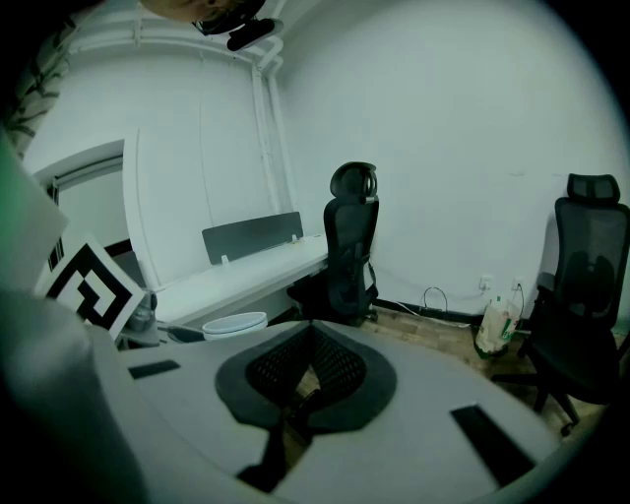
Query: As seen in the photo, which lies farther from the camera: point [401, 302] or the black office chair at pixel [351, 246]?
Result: Point [401, 302]
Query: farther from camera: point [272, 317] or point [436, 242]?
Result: Point [272, 317]
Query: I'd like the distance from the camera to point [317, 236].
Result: Approx. 128.6cm
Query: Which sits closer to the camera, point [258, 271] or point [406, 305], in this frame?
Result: Point [258, 271]
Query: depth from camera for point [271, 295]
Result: Approx. 130.7cm
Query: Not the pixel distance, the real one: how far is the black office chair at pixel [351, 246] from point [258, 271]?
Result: Approx. 51.5cm
